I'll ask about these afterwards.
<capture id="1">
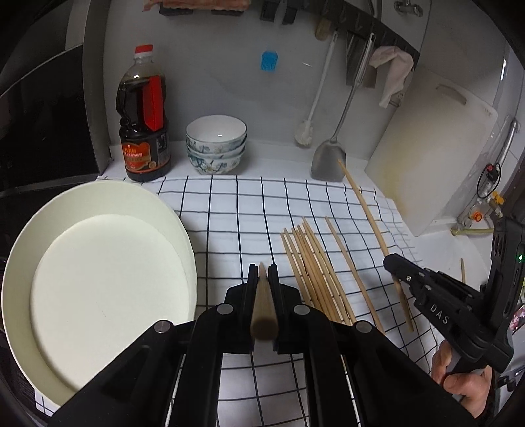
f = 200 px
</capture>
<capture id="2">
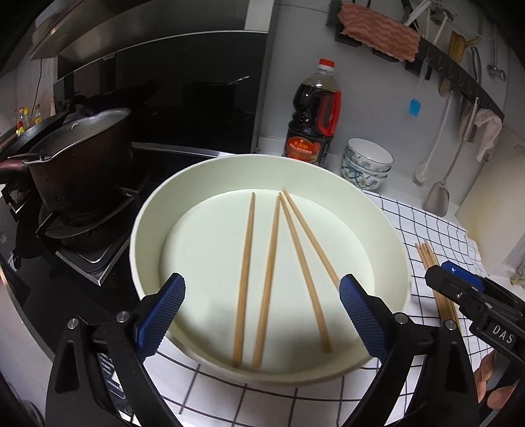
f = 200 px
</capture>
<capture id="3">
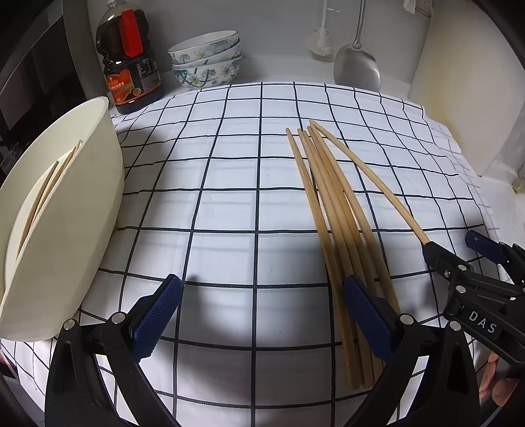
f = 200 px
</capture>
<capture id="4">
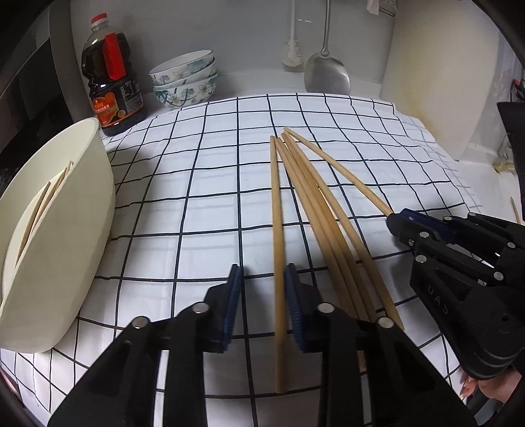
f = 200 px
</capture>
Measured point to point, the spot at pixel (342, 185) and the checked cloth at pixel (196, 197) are 5.3 inches apart.
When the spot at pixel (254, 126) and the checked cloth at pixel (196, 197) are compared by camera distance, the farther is the spot at pixel (254, 126).
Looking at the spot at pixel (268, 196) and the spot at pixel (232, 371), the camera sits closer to the spot at pixel (232, 371).
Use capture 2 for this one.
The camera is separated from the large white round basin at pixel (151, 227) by 7.5 inches.
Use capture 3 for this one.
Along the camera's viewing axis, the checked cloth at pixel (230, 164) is 7.0 inches out.
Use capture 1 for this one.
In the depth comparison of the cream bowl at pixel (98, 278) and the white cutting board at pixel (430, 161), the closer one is the cream bowl.
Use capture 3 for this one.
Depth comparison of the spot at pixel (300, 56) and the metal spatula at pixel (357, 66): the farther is the spot at pixel (300, 56).
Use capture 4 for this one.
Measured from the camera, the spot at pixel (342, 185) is 7.1 inches away.
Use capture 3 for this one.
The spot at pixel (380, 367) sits 3.3 inches from the camera.
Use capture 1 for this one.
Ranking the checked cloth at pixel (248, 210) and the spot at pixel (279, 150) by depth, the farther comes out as the spot at pixel (279, 150).
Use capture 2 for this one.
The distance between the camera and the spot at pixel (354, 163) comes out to 15.1 inches.
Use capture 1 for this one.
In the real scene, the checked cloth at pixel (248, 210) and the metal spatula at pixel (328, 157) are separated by 8.6 inches, point to point.
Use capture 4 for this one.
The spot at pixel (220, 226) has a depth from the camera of 6.1 inches.
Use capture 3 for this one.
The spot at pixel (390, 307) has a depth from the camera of 2.9 inches.
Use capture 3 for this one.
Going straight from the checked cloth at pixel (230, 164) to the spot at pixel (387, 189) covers 5.9 inches.
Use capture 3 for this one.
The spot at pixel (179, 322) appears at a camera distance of 4.2 inches.
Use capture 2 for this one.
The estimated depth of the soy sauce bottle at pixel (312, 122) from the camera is 14.0 inches.
